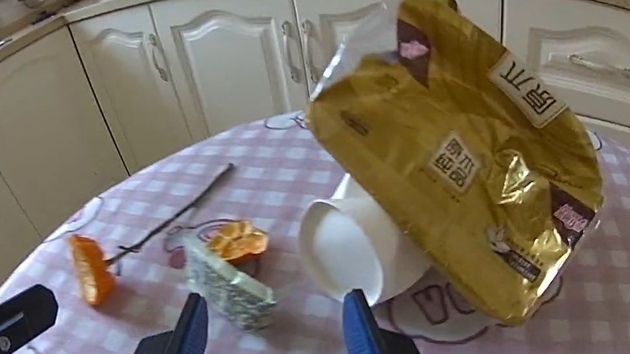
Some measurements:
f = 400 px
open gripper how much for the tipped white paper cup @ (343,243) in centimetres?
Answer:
About 5.4 cm.
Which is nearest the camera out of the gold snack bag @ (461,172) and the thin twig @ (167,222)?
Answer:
The gold snack bag.
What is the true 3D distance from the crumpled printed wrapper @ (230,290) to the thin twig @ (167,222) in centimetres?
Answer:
About 9.6 cm.
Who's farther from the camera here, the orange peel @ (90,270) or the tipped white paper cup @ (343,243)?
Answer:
The orange peel.
